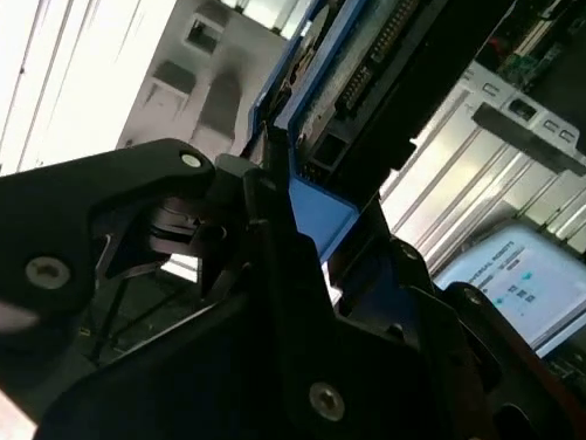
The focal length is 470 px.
The spot at pixel 85,210 is at a depth of 3.1 in.
Going straight from the spot at pixel 312,267 to the spot at pixel 435,137 covers 17.9 in.
From where the picture was taken, the spot at pixel 5,100 is about 18.3 in away.
Measured from the camera, the closer of the spot at pixel 312,267 and the spot at pixel 427,252 is the spot at pixel 312,267.
As for the spot at pixel 482,318 and the spot at pixel 435,137, the farther away is the spot at pixel 435,137.
Along the camera's viewing axis, the spot at pixel 298,60 is 7.5 in out.
Straight-line distance, the spot at pixel 85,210 to the spot at pixel 427,252: 21.9 in.
